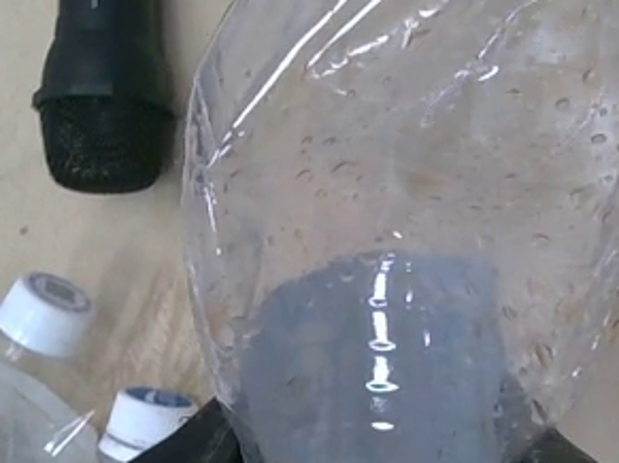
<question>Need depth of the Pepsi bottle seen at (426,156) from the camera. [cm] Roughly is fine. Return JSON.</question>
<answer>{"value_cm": 8}</answer>
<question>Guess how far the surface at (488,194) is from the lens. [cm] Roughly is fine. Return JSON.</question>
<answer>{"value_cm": 8}</answer>
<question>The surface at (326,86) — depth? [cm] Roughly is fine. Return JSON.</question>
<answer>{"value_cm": 8}</answer>
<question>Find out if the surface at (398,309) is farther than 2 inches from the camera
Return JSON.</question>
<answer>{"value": true}</answer>
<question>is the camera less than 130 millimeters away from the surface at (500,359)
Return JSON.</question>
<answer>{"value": true}</answer>
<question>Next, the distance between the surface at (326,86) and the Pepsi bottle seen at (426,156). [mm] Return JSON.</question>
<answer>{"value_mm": 12}</answer>
